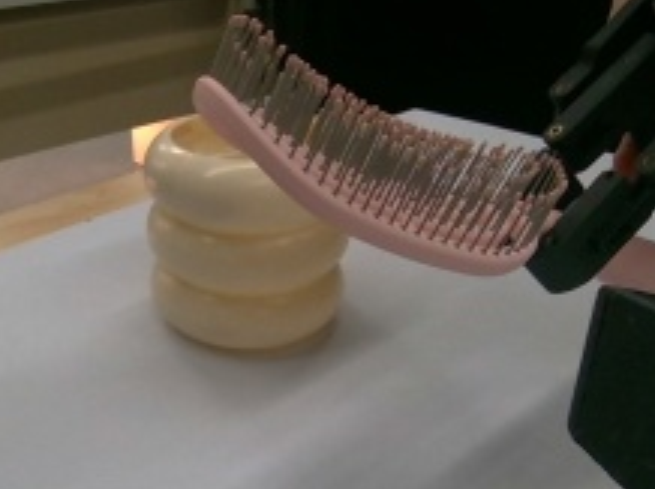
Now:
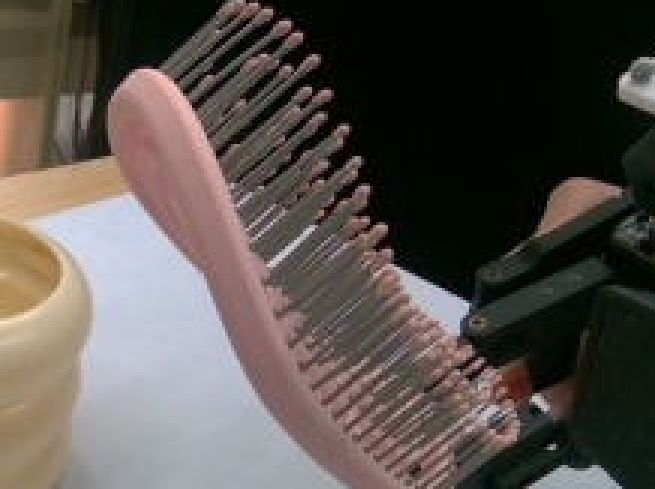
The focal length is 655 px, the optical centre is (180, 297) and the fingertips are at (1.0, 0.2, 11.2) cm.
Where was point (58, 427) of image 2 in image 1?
[331, 264]
